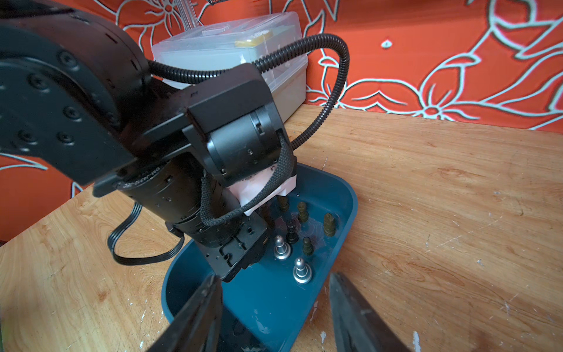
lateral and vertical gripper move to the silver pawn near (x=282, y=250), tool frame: Right: 0.8 cm / down: 13.0 cm.
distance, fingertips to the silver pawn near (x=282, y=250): 19.3 cm.
